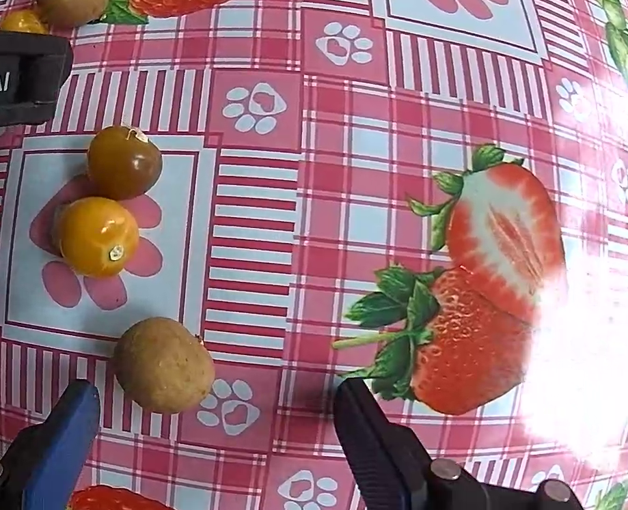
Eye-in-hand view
The depth of the longan located at (164, 364) is 4 inches.
Along the camera's viewing axis, the spot at pixel (36, 237) is 5 inches out.
In the real scene, the longan located at (164, 364) and the spot at pixel (475, 218) are separated by 4 inches, point to point.
